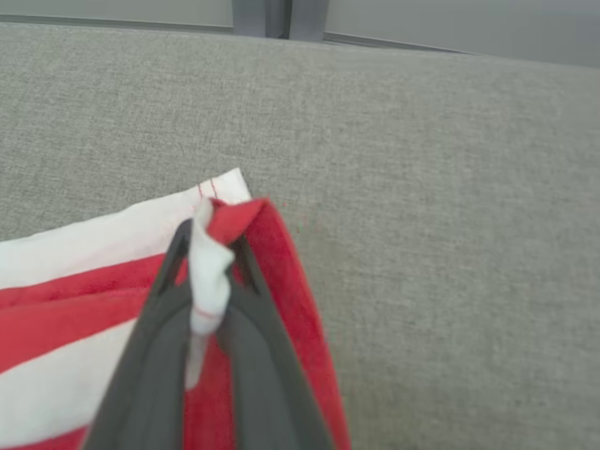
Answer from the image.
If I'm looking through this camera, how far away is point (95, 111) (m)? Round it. 0.17
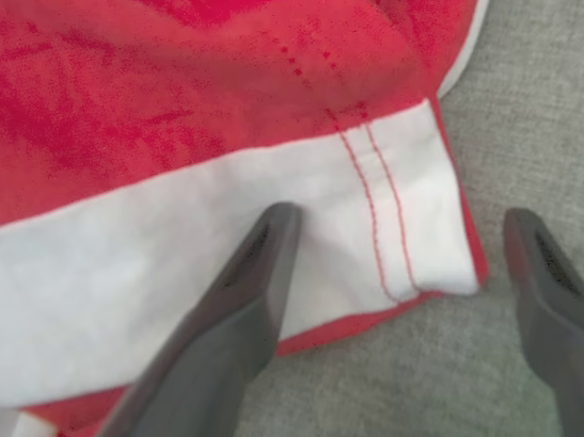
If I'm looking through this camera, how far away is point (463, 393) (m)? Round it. 0.10
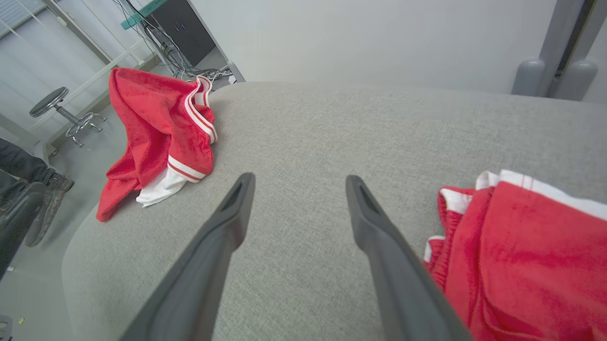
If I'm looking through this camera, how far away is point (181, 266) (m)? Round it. 0.06
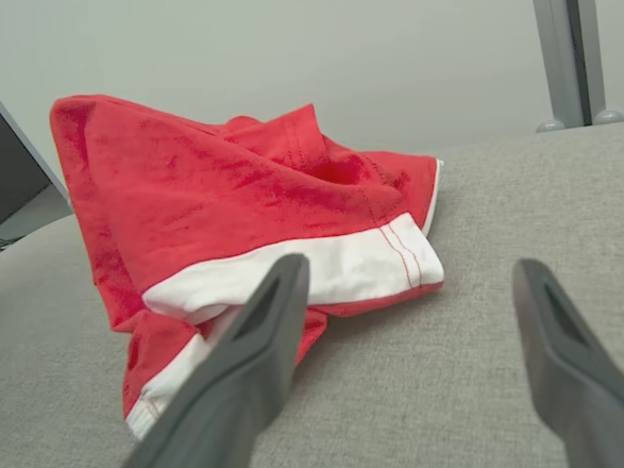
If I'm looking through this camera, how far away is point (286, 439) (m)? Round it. 0.21
